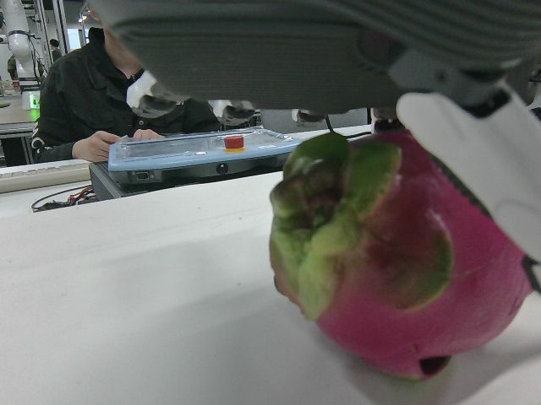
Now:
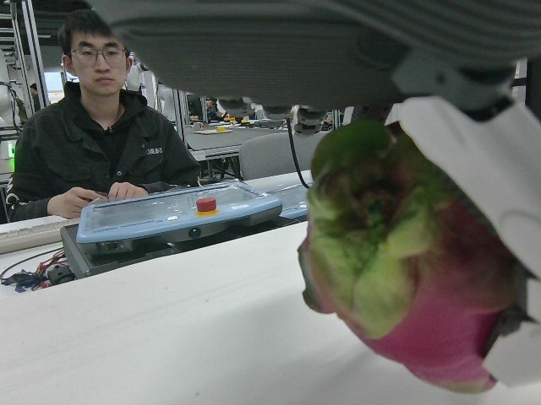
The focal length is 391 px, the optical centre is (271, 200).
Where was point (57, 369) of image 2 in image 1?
[103, 261]
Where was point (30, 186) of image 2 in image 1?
[55, 131]
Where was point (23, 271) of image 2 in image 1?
[54, 201]
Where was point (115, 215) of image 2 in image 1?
[143, 150]
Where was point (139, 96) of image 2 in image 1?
hidden
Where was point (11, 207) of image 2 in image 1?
[36, 151]
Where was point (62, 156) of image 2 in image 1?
[86, 102]
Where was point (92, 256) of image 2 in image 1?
[123, 186]
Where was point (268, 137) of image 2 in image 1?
hidden
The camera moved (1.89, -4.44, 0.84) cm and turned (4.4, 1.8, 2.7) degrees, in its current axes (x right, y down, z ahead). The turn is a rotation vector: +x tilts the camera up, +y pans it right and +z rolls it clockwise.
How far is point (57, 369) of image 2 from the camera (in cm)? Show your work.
Same point in image 1: (103, 261)
Lens distortion: small
With the camera's turn undone = (103, 261) rotated by (-4.4, -1.8, -2.7) degrees = (89, 302)
Disparity in y = 302 - 369 = -67 px
Pixels from centre = 302 - 200 = 102 px
Depth = (focal length * move down - pixels from centre * move ahead) / disparity = (391 * (-4.44) - 102 * 0.84) / (-67) = (-1736.04 - 85.68) / (-67) = -1821.72 / (-67) = 27.2 cm
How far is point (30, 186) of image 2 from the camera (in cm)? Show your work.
Same point in image 1: (55, 131)
Lens distortion: small
With the camera's turn undone = (55, 131) rotated by (-4.4, -1.8, -2.7) degrees = (39, 171)
Disparity in y = 171 - 186 = -15 px
Pixels from centre = 171 - 200 = -29 px
Depth = (focal length * move down - pixels from centre * move ahead) / disparity = (391 * (-4.44) - (-29) * 0.84) / (-15) = (-1736.04 - (-24.36)) / (-15) = -1711.68 / (-15) = 114.1 cm
